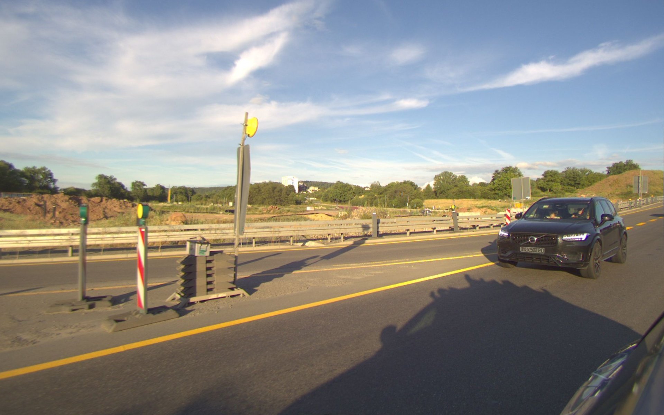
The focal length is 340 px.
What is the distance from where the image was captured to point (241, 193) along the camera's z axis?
19.4 feet

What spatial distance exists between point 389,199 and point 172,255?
16.0 meters

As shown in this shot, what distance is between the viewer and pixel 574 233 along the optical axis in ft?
23.6

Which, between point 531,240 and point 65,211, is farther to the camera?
point 65,211

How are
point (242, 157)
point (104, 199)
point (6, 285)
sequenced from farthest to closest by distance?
point (104, 199) → point (6, 285) → point (242, 157)

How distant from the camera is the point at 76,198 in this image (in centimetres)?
6200

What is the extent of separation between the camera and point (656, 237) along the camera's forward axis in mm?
15224

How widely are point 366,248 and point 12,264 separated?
1069cm

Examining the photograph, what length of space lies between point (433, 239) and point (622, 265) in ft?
23.9

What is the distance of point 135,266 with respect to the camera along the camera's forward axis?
29.6 feet

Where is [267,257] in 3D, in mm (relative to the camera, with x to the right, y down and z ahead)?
(-1781, 1557, 10255)

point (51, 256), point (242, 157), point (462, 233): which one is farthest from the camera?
point (462, 233)

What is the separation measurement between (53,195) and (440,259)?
71.4 m

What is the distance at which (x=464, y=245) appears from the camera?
42.8ft

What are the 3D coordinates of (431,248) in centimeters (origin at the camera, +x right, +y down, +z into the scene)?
(373, 154, 1230)

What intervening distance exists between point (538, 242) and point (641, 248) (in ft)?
25.5

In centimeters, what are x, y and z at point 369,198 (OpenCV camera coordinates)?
(280, -32, 2286)

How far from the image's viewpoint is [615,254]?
830cm

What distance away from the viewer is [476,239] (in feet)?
49.7

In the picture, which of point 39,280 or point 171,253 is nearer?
point 39,280

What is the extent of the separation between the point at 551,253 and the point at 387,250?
209 inches

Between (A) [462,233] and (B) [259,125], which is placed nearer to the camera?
(B) [259,125]

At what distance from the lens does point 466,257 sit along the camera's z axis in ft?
32.7
